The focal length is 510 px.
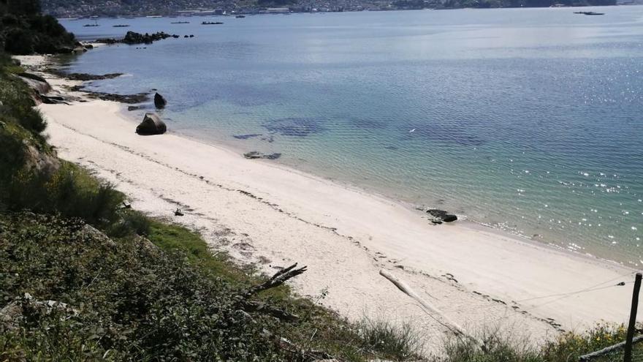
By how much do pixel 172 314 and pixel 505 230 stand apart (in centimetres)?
1600

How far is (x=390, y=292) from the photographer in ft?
49.0

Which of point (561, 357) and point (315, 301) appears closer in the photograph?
point (561, 357)

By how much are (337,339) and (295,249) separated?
22.5ft

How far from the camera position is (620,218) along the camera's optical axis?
20.8 metres

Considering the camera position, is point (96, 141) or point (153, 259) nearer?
point (153, 259)

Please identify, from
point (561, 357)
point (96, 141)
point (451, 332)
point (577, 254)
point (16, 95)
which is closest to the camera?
point (561, 357)

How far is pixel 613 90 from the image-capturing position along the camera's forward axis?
4741 cm

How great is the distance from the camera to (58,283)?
8.45m

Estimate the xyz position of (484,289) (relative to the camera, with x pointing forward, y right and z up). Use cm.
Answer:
(1561, 498, -332)

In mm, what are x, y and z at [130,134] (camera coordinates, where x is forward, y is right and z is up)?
(34406, -12833, 3141)

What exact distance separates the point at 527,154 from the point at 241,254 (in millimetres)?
19765

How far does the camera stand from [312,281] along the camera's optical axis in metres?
15.0

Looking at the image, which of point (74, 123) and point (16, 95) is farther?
point (74, 123)

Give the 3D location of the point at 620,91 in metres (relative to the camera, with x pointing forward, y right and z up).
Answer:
(46.88, 27.38, 8.22)

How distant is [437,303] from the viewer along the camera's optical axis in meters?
14.6

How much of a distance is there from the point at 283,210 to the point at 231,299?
12.1 meters

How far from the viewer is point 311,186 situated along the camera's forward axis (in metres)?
25.3

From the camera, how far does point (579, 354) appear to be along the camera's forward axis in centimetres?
966

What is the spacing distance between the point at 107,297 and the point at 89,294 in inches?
12.9

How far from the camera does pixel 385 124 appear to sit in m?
37.7

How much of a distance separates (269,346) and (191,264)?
6.32 m

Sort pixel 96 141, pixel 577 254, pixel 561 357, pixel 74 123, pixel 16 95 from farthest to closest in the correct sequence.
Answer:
pixel 74 123 > pixel 96 141 > pixel 16 95 > pixel 577 254 > pixel 561 357
